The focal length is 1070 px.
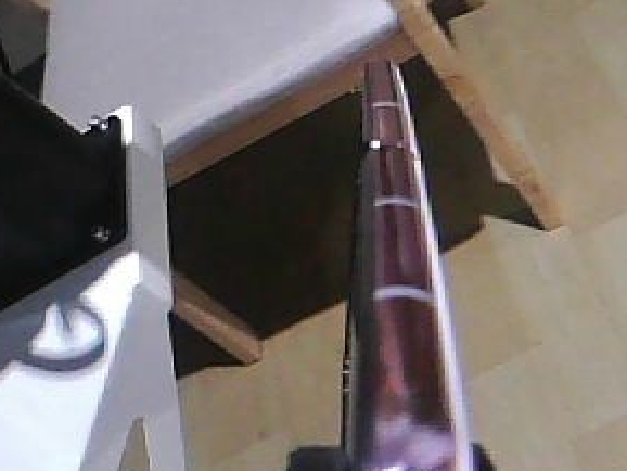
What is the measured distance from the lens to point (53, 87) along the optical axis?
131.9 cm

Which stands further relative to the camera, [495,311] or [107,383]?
[495,311]

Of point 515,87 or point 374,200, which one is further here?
point 515,87

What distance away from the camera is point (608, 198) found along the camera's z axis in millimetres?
1330

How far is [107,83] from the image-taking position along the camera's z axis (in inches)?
49.23

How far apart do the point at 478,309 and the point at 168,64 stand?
0.49 m

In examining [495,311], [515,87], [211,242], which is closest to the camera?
[495,311]

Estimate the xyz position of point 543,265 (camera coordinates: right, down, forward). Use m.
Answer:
(0.290, 0.039, 1.334)

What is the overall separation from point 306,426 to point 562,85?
58.0 centimetres

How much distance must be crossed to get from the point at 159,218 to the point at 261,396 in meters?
1.01

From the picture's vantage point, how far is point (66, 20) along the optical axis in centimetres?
138.4

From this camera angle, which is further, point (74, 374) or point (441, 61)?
point (441, 61)

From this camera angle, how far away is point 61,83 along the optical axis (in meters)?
1.31

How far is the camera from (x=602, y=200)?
1.33 meters

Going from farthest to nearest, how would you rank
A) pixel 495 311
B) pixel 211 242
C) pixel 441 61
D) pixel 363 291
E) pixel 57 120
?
pixel 211 242
pixel 495 311
pixel 441 61
pixel 57 120
pixel 363 291

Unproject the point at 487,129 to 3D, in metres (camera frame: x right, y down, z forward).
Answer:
(0.199, -0.121, 1.217)

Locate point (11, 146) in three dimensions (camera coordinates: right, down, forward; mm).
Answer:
(-134, -40, 494)

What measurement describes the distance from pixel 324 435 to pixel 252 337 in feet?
0.66

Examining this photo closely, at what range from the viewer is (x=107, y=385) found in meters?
0.52

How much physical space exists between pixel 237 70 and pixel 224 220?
24.18 inches

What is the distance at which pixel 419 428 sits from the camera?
0.320ft

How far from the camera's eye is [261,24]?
3.773 ft

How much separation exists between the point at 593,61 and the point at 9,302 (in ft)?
3.52
